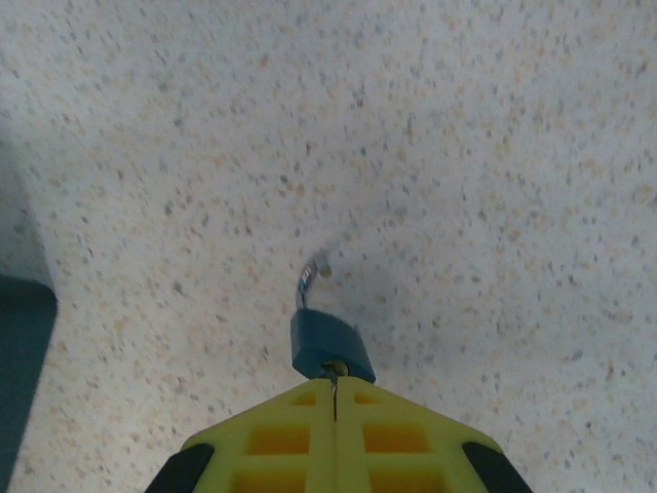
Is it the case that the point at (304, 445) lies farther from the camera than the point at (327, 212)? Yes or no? No
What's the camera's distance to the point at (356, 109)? 161 mm
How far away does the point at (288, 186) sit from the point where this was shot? 159 mm
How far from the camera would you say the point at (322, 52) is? 165 mm
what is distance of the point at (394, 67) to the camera 163 mm
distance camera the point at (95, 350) 154 mm
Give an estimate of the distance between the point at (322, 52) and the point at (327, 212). 67 mm
